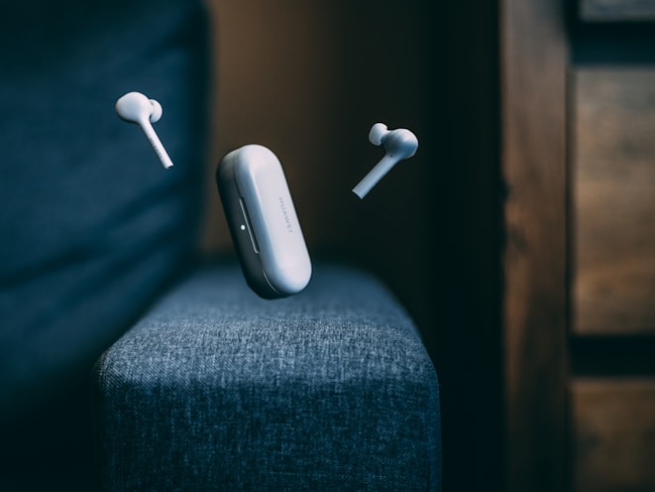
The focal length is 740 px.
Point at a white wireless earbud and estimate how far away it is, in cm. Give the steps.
Position in the image: (393, 155)
Opposite edges: (359, 196), (404, 128)
Size in pixels = √((404 - 359)² + (196 - 128)²) = 82 px
Real size ≈ 4.1 cm
Depth = focal length · real size / size in pixels = 740 · 4.1 / 82 = 37.0 cm
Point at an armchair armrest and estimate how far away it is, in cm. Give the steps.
Position in the image: (271, 390)
Opposite edges: (98, 396), (437, 387)
Size in pixels = √((437 - 98)² + (396 - 387)²) = 339 px
Real size ≈ 16.1 cm
Depth = focal length · real size / size in pixels = 740 · 16.1 / 339 = 35.1 cm
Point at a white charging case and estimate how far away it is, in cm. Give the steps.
Position in the image: (263, 221)
Opposite edges: (241, 148), (286, 295)
Size in pixels = √((286 - 241)² + (295 - 148)²) = 154 px
Real size ≈ 7.6 cm
Depth = focal length · real size / size in pixels = 740 · 7.6 / 154 = 36.5 cm
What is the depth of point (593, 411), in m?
0.497
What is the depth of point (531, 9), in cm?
49.0
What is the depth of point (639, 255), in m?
0.490
